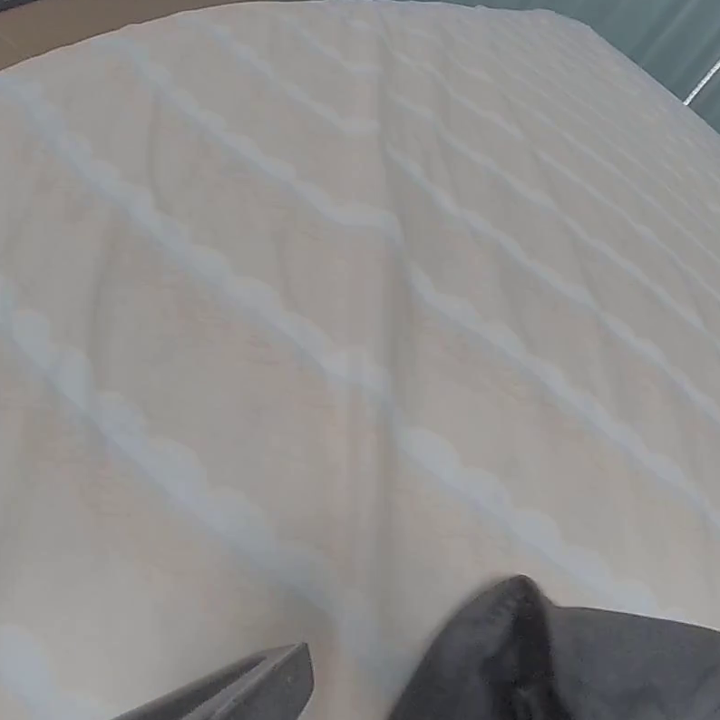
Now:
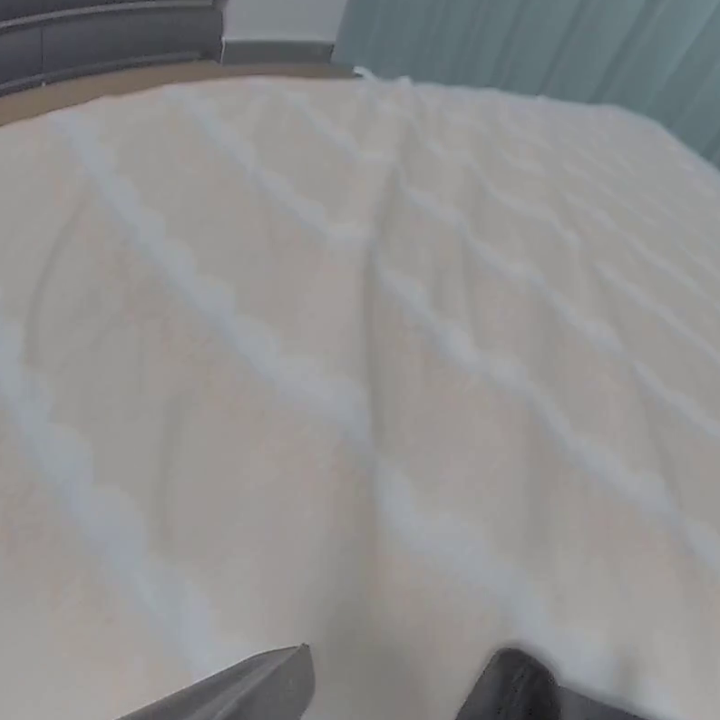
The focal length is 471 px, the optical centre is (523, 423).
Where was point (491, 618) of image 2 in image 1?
[491, 345]
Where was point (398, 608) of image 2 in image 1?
[439, 335]
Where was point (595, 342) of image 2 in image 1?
[538, 202]
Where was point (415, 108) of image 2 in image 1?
[380, 25]
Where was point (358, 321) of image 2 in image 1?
[383, 183]
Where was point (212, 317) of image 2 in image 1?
[286, 181]
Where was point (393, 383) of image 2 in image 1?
[413, 220]
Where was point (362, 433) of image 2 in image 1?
[401, 246]
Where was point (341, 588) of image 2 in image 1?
[406, 323]
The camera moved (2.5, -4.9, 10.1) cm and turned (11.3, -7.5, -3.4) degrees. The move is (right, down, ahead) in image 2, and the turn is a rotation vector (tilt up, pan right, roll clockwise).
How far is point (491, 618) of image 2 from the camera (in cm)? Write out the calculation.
Match in image 1: (491, 345)
Lens distortion: too large to triangulate
Depth: about 13.1 cm
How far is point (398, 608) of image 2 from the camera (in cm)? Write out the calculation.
Match in image 1: (439, 335)
Lens distortion: too large to triangulate
Depth: about 12.1 cm
